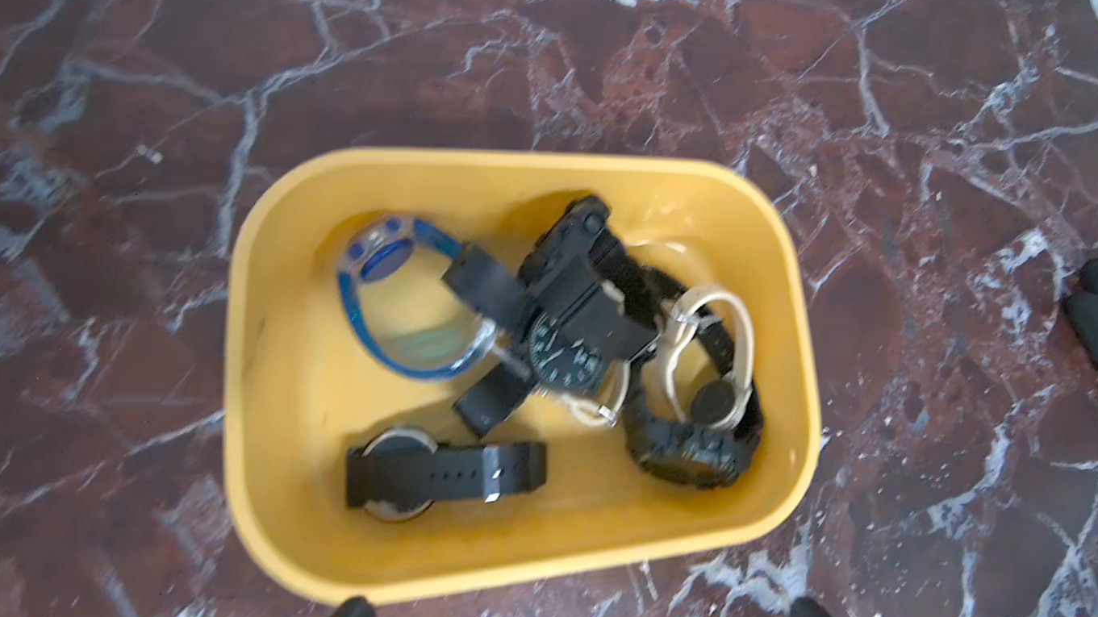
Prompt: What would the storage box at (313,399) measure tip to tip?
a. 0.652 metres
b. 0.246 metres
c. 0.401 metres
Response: b. 0.246 metres

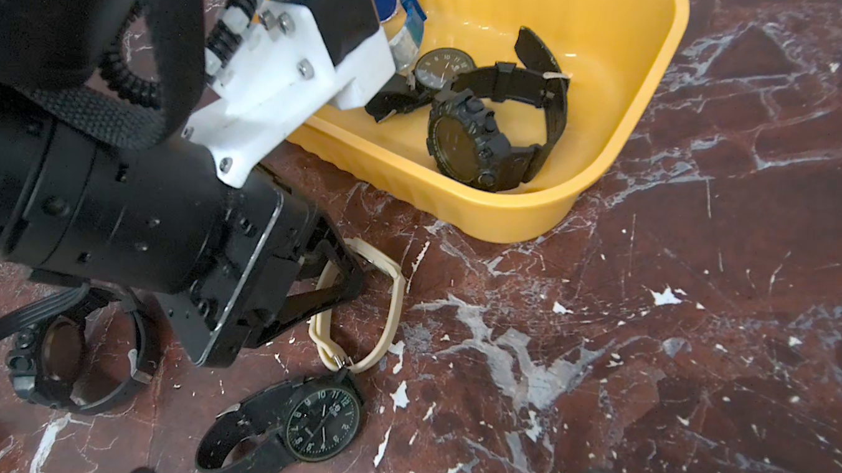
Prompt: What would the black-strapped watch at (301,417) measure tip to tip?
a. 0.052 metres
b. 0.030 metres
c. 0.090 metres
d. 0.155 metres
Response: c. 0.090 metres

